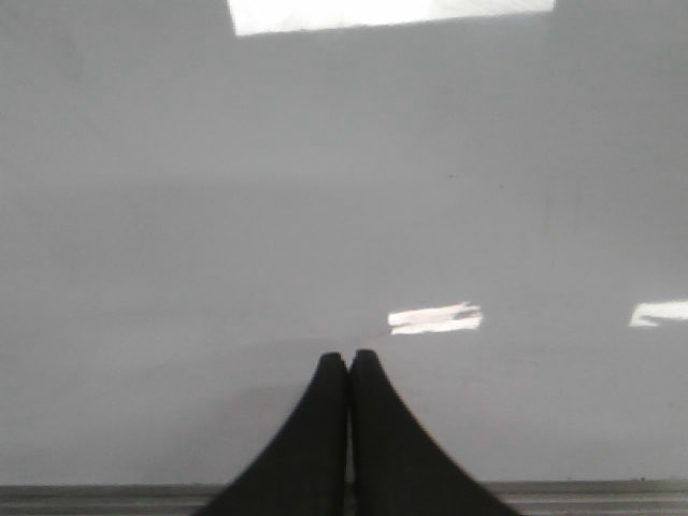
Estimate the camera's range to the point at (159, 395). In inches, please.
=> 5.7
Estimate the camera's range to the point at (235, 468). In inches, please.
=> 5.7
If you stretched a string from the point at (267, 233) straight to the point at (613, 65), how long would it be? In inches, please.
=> 4.3
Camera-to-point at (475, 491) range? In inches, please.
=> 2.5
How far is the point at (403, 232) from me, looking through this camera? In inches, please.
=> 5.8
